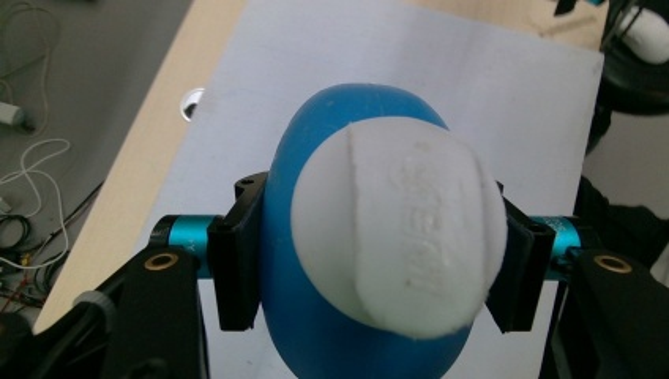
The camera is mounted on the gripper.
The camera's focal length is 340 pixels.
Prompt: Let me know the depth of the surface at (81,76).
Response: About 128.8cm

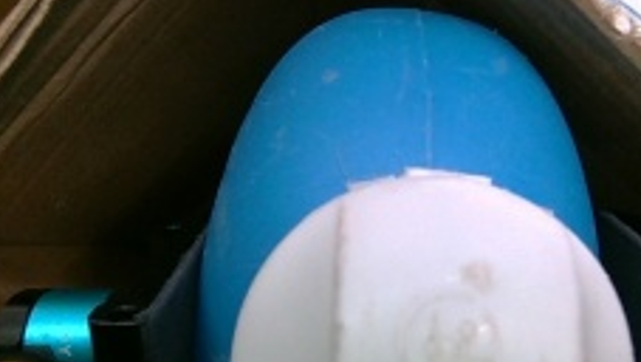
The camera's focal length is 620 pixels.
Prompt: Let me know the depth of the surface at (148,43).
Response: About 11.3cm

